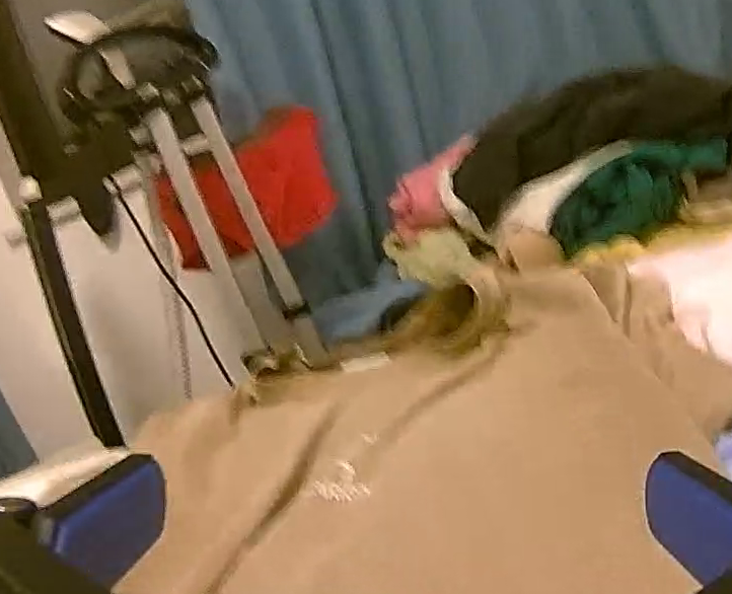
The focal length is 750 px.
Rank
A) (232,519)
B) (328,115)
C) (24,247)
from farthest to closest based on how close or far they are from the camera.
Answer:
(24,247)
(328,115)
(232,519)

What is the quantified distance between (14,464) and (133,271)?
652mm

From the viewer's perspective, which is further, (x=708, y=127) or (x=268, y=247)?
(x=268, y=247)

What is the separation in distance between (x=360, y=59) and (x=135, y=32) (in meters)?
0.53

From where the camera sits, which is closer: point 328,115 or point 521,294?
point 521,294

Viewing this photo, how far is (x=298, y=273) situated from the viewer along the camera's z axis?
1502 millimetres

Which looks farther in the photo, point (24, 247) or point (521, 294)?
point (24, 247)

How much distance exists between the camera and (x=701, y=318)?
1.547 feet

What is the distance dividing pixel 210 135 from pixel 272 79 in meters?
0.34

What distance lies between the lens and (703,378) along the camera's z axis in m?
0.40

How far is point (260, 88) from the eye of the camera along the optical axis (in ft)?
4.88

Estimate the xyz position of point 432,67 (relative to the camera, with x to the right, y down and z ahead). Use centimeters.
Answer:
(13.3, -47.0, 149.1)

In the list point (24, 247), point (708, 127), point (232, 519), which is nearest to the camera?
point (232, 519)

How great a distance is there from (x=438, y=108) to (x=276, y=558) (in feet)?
4.07

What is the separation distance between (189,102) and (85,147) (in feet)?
2.01

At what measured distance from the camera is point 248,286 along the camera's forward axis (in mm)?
1302

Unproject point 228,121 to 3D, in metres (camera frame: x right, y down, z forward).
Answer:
(-0.276, -0.349, 1.459)

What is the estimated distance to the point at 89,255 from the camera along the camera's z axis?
1717mm

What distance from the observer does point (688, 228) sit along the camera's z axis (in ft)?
3.51

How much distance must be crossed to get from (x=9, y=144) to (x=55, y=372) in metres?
0.59

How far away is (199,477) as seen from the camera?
52.6 cm

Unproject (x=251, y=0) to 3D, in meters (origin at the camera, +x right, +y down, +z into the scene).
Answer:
(-0.238, -0.602, 1.443)

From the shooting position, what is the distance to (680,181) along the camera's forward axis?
1.09 metres
